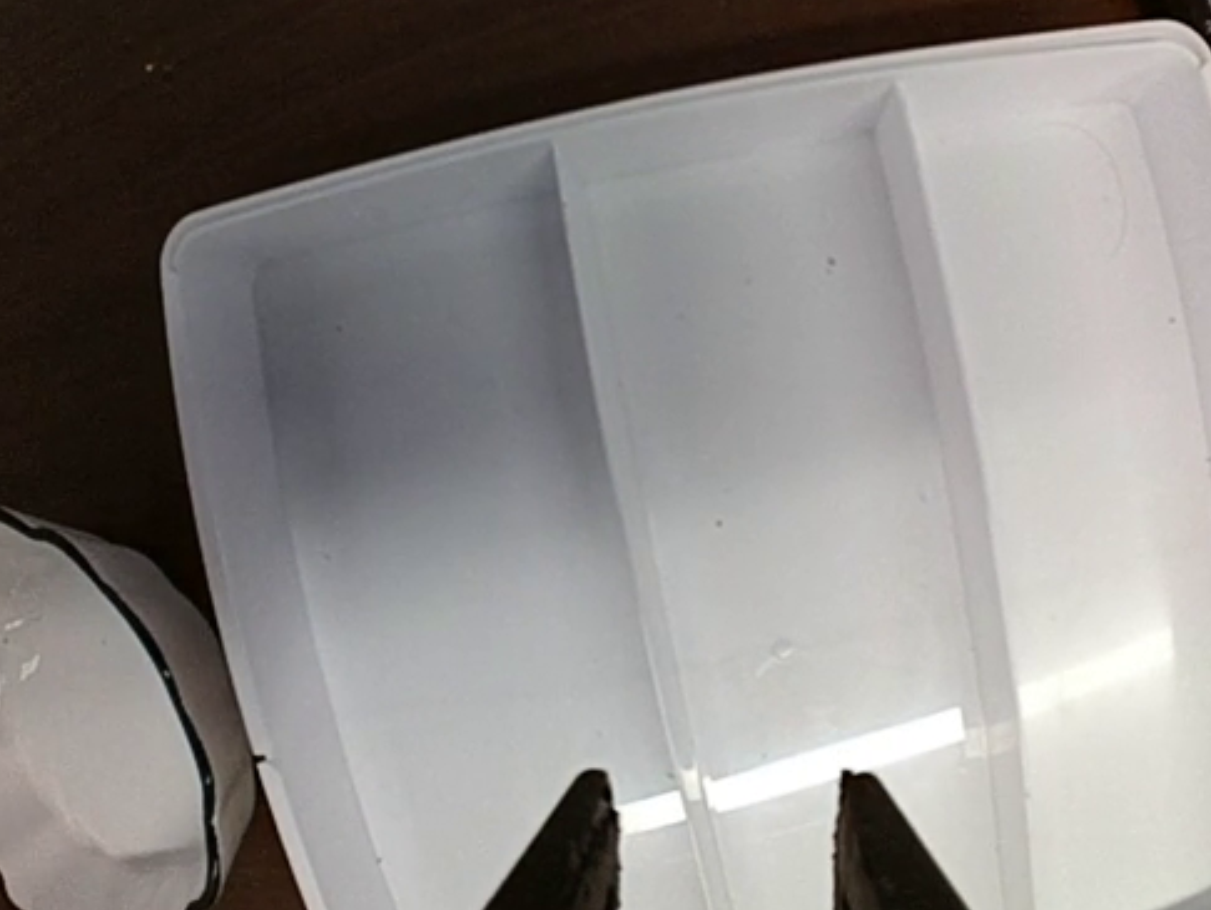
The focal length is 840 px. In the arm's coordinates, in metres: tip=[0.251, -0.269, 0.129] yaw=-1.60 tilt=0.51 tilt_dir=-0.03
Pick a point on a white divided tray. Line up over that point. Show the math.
White divided tray: at (728, 445)
Going straight down, the gripper lands at: (727, 623)
Gap right in the image ≈ 0.000 m
Gap up in the image ≈ 0.046 m
Image right, in the arm's axes = (cos(yaw), sin(yaw)) = (cos(-1.60), sin(-1.60)) = (-0.029, -1.000)
Image up, in the arm's axes = (-sin(yaw), cos(yaw)) = (1.000, -0.029)
Move = gap right × image right + gap up × image up = 0.000 × (-0.029, -1.000) + 0.046 × (1.000, -0.029) = (0.046, -0.001) m
Goal = tip + move = (0.251, -0.269) + (0.046, -0.001) = (0.297, -0.270) m
Length of the move = √(0.046² + (-0.001)²) = 0.046 m
Lined up before the move (within 0.02 m)? 0.046 ≥ 0.02, so no
